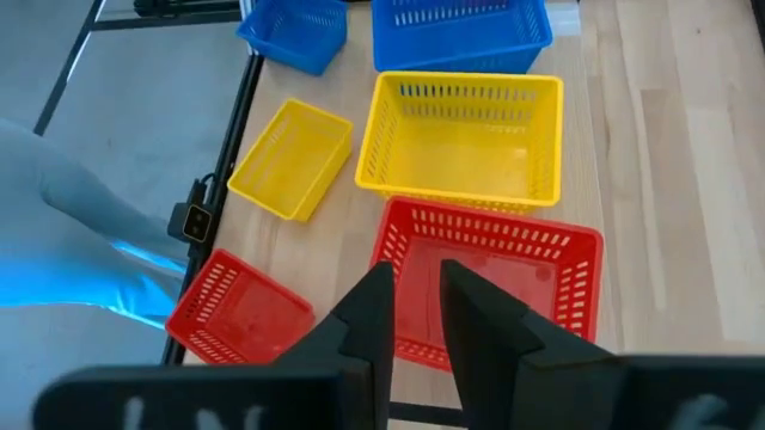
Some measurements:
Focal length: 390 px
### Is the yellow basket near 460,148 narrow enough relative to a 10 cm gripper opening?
no

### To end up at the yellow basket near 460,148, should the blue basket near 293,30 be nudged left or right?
right

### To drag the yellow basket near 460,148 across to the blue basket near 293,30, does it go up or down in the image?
up

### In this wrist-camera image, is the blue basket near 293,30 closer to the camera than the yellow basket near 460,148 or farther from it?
farther

